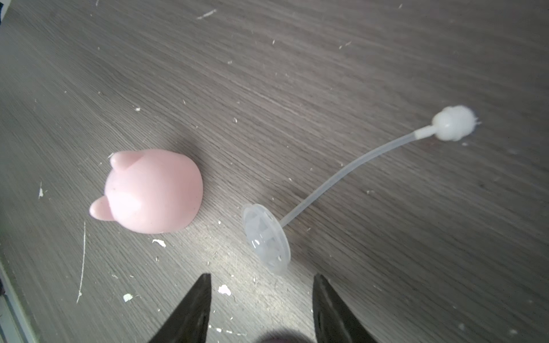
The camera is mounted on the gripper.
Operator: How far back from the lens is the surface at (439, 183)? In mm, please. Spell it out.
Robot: One hundred nineteen millimetres.
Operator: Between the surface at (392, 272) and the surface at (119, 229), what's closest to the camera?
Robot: The surface at (392, 272).
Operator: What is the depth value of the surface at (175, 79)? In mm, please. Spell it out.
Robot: One hundred ninety-nine millimetres.
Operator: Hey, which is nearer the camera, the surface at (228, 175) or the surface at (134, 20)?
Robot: The surface at (228, 175).
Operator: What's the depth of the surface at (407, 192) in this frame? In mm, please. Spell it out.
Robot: One hundred twenty-three millimetres.
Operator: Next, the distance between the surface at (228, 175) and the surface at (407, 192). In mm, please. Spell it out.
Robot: One hundred thirty-one millimetres.
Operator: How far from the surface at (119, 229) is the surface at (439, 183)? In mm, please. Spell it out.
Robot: Two hundred seventy-five millimetres.
